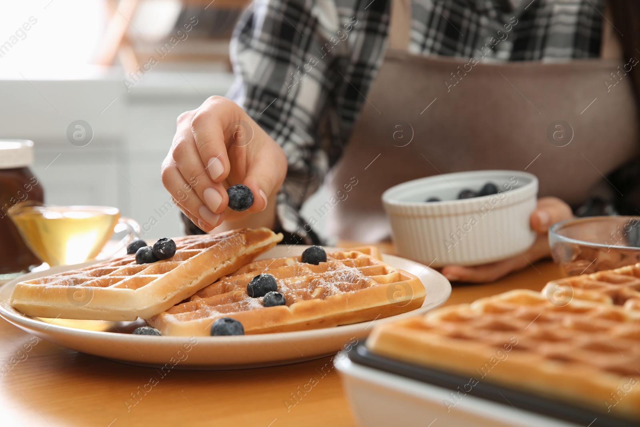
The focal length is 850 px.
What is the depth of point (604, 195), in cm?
80.4
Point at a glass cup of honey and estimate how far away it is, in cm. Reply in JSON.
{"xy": [70, 230], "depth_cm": 60.9}
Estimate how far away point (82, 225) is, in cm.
61.0
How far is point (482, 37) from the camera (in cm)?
80.2
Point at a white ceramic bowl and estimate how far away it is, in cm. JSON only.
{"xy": [463, 217], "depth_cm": 58.7}
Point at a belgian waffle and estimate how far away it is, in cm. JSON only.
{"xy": [302, 294], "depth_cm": 47.8}
